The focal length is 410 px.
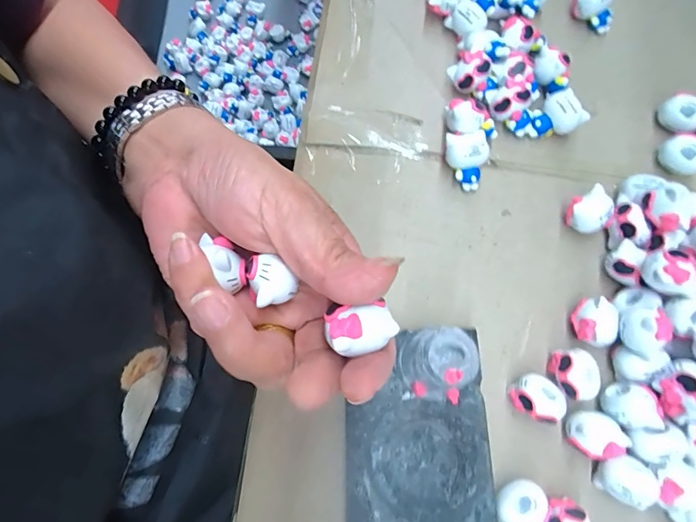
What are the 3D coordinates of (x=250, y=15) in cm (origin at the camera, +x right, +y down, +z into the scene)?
(-14.0, -35.2, 58.8)

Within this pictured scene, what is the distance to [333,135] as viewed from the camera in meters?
0.28

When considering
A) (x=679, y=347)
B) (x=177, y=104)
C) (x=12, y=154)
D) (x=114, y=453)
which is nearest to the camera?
(x=12, y=154)

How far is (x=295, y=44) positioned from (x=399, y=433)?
547mm

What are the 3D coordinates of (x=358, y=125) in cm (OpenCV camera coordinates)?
(0.7, -9.3, 28.3)

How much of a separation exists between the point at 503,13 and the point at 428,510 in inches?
12.52

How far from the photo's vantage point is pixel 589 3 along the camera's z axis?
303 millimetres

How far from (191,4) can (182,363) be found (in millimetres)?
563

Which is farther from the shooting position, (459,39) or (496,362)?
(459,39)

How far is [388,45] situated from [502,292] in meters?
0.19

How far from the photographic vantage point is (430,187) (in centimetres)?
27.1

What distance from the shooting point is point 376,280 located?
14.6 centimetres

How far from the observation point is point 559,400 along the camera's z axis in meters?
0.23

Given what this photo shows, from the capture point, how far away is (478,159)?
25.6 centimetres

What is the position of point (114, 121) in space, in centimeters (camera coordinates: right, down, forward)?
(-11.8, -7.1, 20.6)

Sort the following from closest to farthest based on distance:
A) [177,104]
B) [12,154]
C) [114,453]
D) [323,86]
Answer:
[12,154], [114,453], [177,104], [323,86]

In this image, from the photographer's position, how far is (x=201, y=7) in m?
0.59

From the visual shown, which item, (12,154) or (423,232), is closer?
(12,154)

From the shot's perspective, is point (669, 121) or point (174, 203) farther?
point (669, 121)

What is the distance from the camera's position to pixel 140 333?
0.18 m

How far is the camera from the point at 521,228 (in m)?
0.27

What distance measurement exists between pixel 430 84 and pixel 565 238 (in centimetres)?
13.7

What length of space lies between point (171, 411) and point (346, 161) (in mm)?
191
